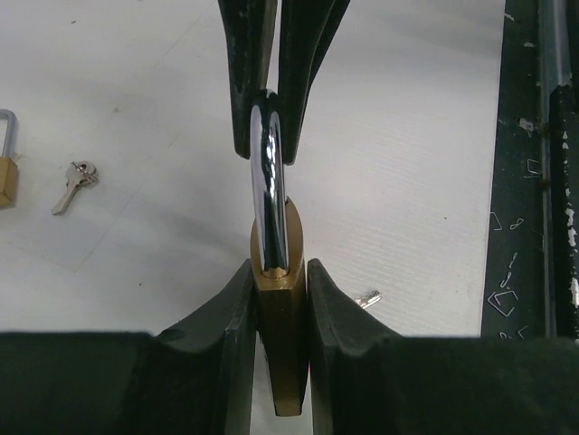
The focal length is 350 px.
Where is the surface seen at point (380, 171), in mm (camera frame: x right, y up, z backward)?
(54, 31, -212)

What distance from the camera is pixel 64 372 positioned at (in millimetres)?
32

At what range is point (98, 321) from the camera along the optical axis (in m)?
0.156

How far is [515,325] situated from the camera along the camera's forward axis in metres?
0.186

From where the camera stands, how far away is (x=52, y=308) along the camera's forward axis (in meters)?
0.157

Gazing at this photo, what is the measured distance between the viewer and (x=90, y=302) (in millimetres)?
160

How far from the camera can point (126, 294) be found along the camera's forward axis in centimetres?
16.3

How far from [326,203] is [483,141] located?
12.2cm

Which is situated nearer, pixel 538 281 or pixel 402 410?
pixel 402 410

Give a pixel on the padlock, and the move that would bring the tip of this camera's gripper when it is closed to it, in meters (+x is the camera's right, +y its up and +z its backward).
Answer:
(280, 362), offset (0.001, -0.025, 0.041)

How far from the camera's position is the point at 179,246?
177 millimetres

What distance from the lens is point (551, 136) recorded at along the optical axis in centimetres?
25.0

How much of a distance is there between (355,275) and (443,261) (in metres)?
0.050

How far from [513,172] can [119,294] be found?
25.7 cm

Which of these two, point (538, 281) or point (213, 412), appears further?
point (538, 281)

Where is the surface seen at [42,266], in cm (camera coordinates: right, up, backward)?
(-11.9, -2.1, -16.6)

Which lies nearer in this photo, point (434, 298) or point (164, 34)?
point (434, 298)

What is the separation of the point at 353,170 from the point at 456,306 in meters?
0.093
